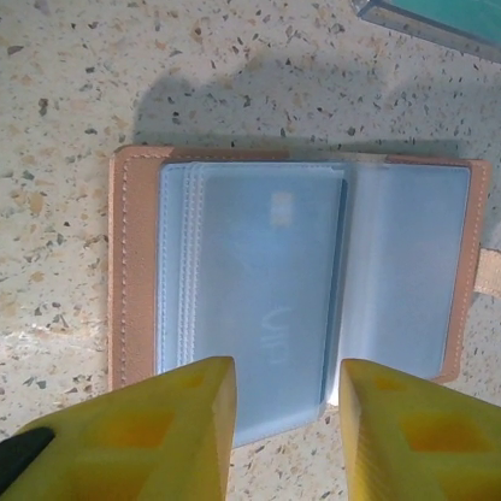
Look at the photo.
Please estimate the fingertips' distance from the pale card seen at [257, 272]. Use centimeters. From the fingertips, the distance to the pale card seen at [257, 272] comes to 5.8 centimeters.
